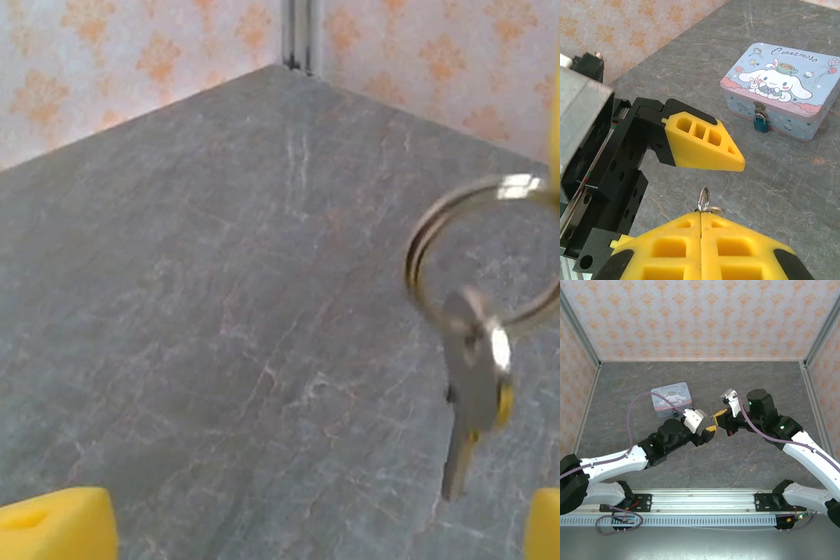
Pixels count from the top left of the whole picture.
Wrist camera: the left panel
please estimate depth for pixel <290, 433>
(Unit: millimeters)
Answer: Roughly 360 mm from the viewpoint.
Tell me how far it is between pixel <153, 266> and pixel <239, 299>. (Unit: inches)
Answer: That's roughly 3.0 in.
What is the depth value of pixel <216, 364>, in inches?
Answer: I'd estimate 15.8 in.
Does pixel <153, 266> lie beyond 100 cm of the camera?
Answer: No.
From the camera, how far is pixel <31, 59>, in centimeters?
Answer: Roughly 59.5 cm.
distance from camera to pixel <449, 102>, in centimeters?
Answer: Its depth is about 73.3 cm.
